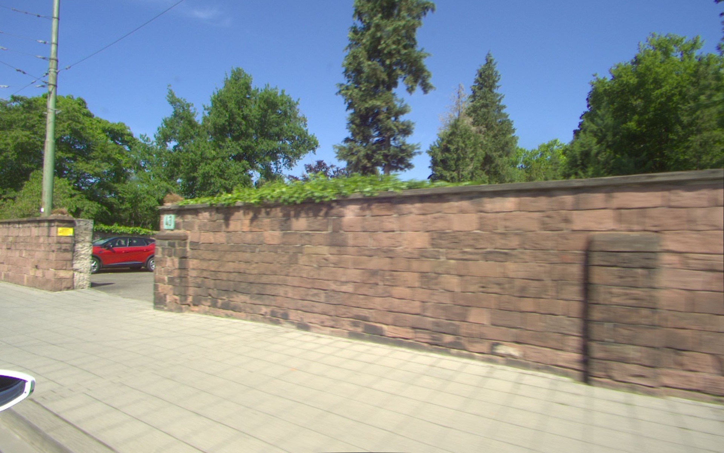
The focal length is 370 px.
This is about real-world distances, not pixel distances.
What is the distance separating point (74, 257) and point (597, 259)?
12.8 metres

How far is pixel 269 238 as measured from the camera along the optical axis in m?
6.19

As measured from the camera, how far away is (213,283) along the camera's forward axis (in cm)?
694

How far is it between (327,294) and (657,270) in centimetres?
390

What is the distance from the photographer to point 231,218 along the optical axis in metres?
6.73

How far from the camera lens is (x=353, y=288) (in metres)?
5.25

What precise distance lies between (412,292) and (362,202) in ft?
4.56

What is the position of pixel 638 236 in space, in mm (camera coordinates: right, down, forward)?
(2637, 23, 3532)

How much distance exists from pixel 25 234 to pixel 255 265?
977 cm

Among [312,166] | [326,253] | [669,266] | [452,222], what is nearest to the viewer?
[669,266]

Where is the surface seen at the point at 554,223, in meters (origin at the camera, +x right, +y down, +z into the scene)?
(2.03, -0.10, 3.93)

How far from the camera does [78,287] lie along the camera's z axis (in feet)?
35.1

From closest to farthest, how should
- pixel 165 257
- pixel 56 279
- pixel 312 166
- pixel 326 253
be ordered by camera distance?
pixel 326 253 < pixel 165 257 < pixel 56 279 < pixel 312 166

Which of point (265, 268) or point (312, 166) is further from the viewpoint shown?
point (312, 166)

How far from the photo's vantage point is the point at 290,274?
5.90 m

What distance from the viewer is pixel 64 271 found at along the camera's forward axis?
34.4 ft

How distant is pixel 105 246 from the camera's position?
52.0 ft

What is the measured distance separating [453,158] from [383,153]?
33.8ft

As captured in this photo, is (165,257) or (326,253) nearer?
(326,253)

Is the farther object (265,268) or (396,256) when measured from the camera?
(265,268)

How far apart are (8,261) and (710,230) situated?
16.9 meters

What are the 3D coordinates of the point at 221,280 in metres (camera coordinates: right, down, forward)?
(-2.59, 0.83, 6.80)

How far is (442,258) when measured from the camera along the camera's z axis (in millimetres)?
4535
